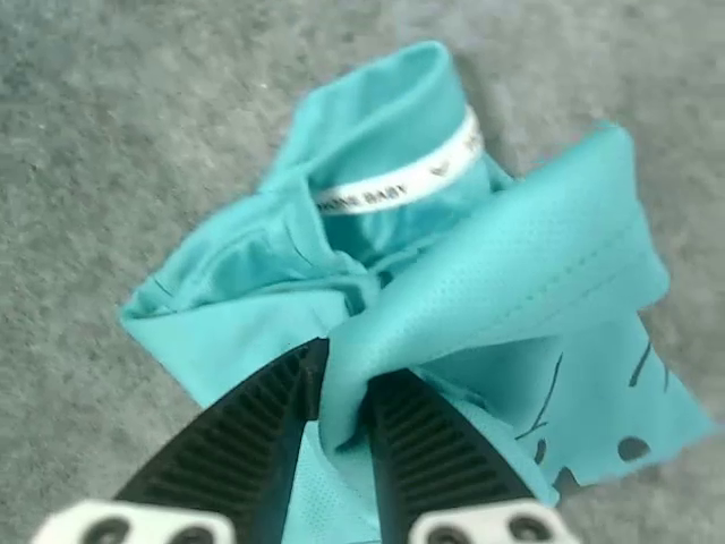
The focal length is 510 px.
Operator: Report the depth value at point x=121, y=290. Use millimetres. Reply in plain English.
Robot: From the lens, point x=121, y=290 is about 175 mm away.
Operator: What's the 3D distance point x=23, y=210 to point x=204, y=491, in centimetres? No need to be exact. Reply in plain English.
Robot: Point x=204, y=491 lies at a distance from point x=23, y=210 of about 13 cm.
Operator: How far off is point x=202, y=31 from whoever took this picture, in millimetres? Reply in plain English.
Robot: The range from the camera to point x=202, y=31 is 152 mm.
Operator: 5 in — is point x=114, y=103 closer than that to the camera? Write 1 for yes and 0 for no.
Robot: 0
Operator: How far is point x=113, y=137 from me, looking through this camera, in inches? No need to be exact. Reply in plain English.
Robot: Looking through the camera, point x=113, y=137 is about 6 in away.
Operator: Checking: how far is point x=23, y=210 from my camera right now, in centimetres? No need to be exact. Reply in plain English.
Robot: The depth of point x=23, y=210 is 17 cm.
